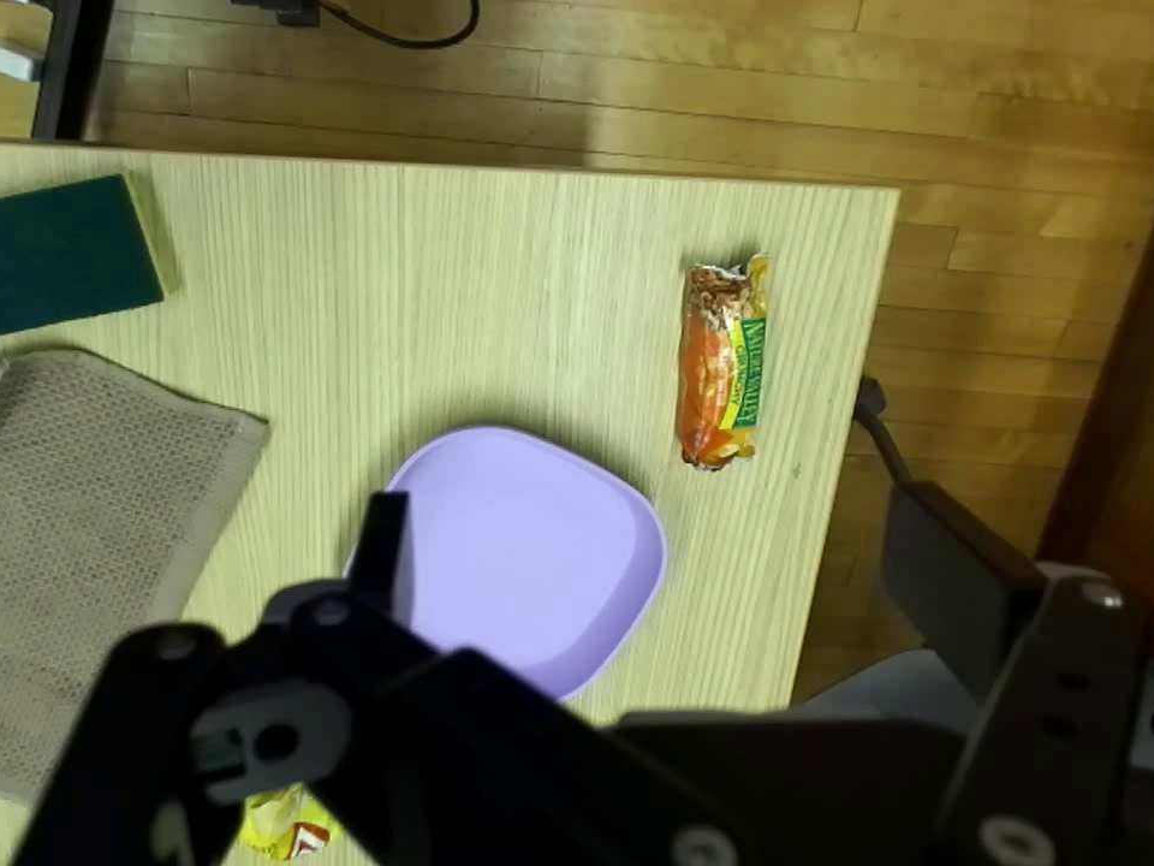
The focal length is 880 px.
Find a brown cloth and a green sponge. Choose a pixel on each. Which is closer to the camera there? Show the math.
Brown cloth: at (3, 494), depth ≈ 53.3 cm
Green sponge: at (40, 254), depth ≈ 46.7 cm
Compare the depths: 46.7 < 53.3
Closer to the camera: green sponge
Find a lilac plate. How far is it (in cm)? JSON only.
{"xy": [537, 533], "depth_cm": 56.1}
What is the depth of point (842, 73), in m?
1.148
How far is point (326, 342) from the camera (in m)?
0.511
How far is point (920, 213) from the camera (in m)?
1.223
